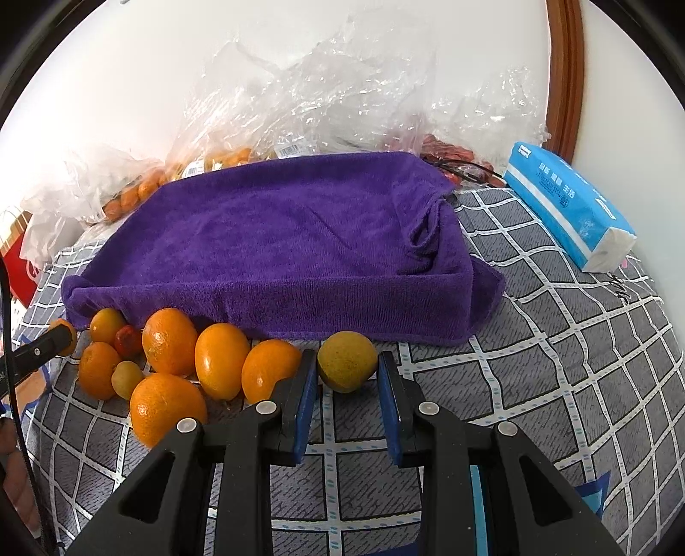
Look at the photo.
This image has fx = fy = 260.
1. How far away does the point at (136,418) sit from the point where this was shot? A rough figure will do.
8 cm, roughly.
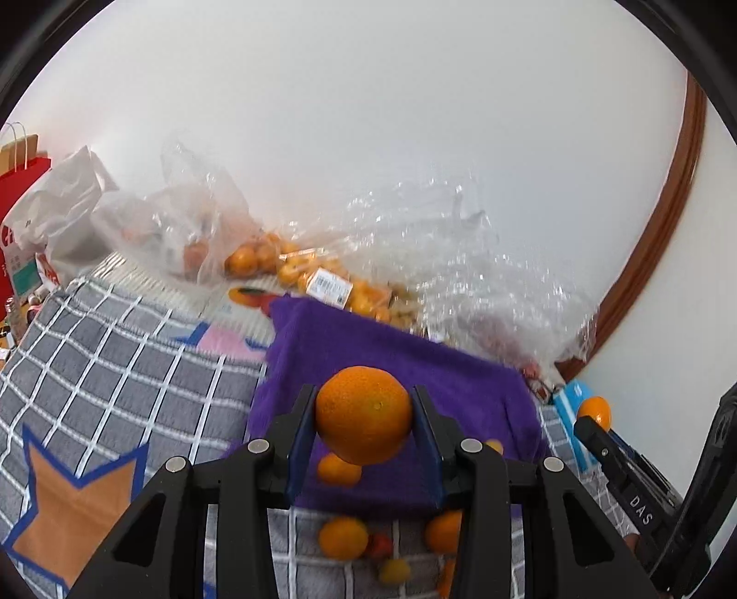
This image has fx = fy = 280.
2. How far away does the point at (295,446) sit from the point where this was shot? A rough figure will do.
8 cm, roughly.
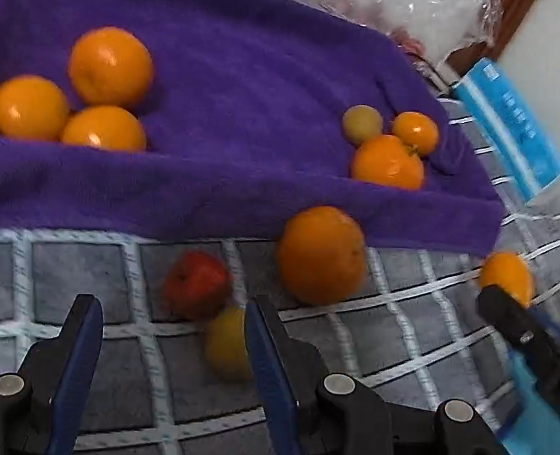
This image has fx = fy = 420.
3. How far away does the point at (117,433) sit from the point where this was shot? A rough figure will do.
11 cm, roughly.
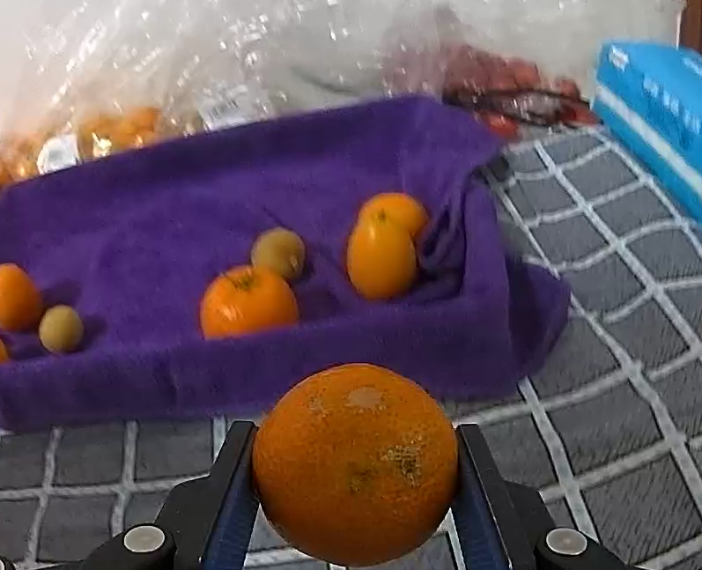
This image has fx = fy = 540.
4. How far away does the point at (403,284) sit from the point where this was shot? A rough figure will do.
24 cm, roughly.
